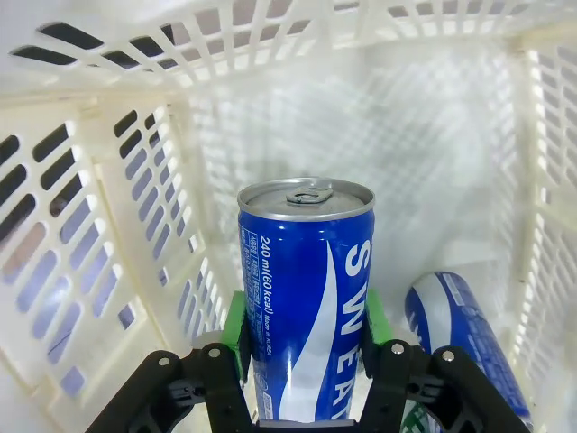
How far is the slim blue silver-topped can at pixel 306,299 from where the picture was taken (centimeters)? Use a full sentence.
The image puts the slim blue silver-topped can at pixel 306,299 at a depth of 10.9 centimeters.
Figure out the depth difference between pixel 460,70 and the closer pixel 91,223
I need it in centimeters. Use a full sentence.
Along the optical axis, pixel 460,70 is offset behind pixel 91,223 by 4.5 centimeters.
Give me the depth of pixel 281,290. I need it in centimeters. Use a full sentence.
From the lens, pixel 281,290 is about 11.0 centimeters away.
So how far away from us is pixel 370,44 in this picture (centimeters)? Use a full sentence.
The distance between the camera and pixel 370,44 comes out to 16.9 centimeters.
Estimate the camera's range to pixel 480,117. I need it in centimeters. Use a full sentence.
The range from the camera to pixel 480,117 is 17.4 centimeters.
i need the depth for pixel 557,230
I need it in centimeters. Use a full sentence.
Pixel 557,230 lies at roughly 15.1 centimeters from the camera.
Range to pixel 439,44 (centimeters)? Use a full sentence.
Pixel 439,44 lies at roughly 16.3 centimeters from the camera.
